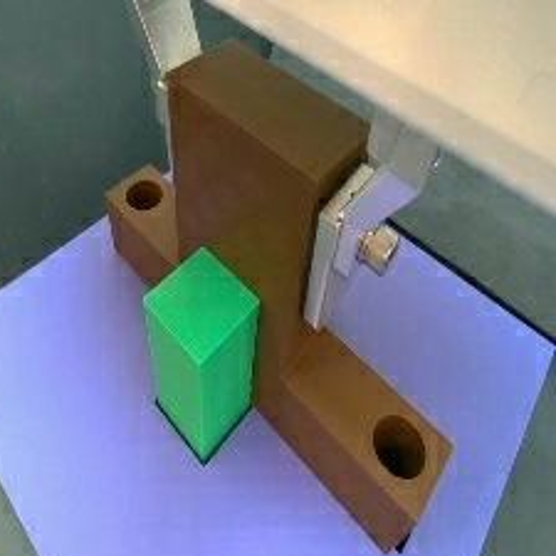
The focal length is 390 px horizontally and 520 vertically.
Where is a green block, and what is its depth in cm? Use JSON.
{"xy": [201, 347], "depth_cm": 12.7}
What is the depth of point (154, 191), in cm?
20.8
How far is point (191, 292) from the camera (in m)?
0.139
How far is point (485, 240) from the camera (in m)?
0.289
